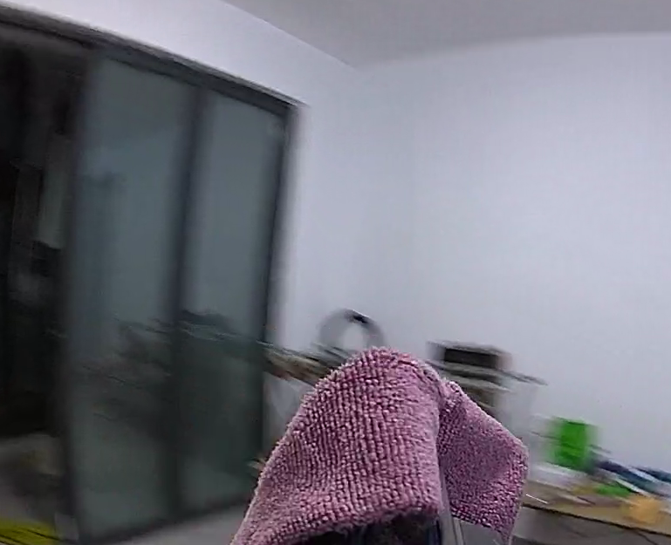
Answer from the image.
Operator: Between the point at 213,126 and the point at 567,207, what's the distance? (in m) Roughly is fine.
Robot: about 1.8 m
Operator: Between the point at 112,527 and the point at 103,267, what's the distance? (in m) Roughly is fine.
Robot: about 1.2 m
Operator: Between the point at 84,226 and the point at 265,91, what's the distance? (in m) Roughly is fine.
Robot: about 1.2 m
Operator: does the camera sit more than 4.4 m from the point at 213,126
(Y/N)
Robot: N
